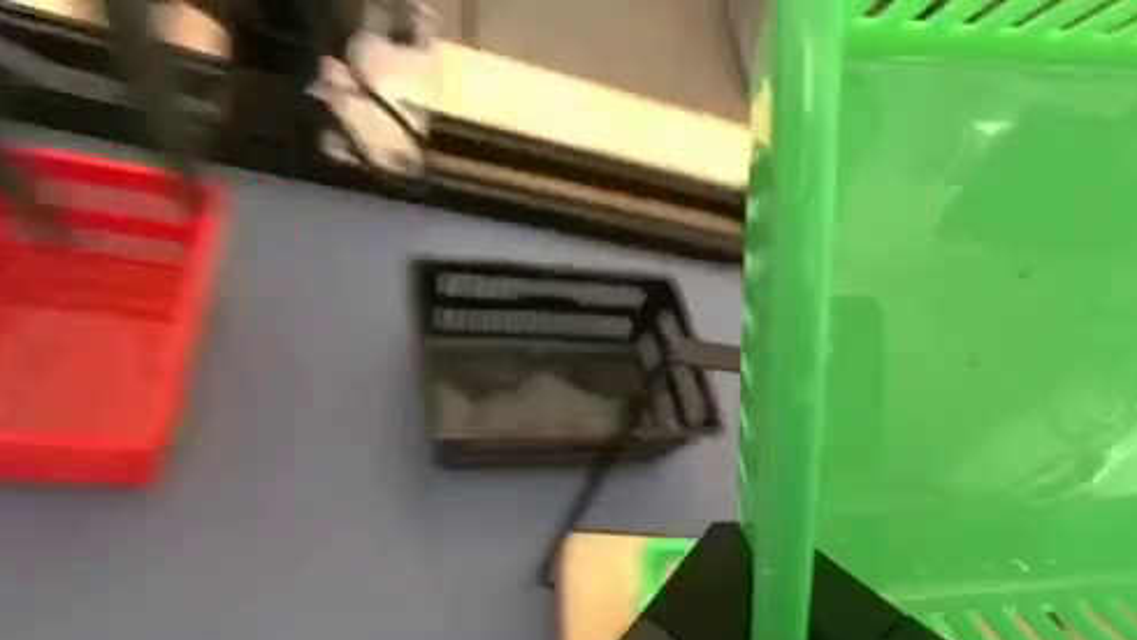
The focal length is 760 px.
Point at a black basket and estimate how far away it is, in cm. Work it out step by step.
Position in the image: (534, 332)
Opposite edges: (421, 362), (664, 362)
Size in pixels = 664 - 421 = 243 px
Actual size ≈ 13.8 cm
Distance from the camera = focal length × actual size / size in pixels = 760 × 13.8 / 243 = 43.2 cm
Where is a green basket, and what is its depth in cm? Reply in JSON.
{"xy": [1075, 427], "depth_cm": 18.3}
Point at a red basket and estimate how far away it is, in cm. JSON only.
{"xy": [59, 316], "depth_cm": 33.9}
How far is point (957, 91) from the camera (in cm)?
15.7
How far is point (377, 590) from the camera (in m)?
0.333
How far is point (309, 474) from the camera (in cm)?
34.9
